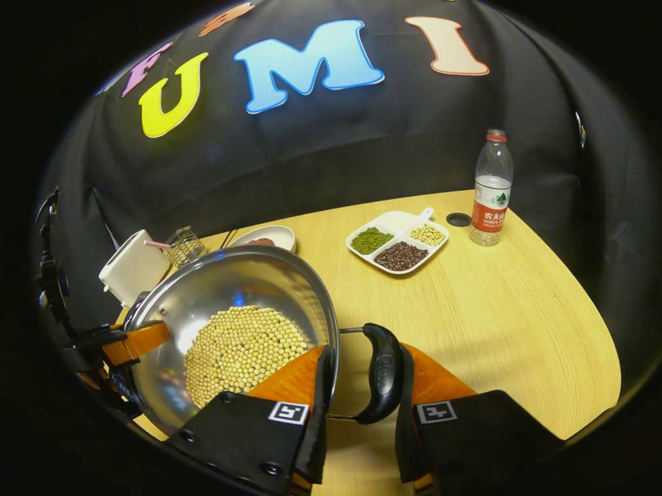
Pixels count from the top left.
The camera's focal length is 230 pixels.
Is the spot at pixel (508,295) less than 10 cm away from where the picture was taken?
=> no
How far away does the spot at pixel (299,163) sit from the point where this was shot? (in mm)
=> 552
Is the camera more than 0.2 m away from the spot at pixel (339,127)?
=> yes
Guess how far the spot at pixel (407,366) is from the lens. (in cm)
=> 9.4
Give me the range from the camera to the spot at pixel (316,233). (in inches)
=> 20.4
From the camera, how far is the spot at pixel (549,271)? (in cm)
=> 22.6
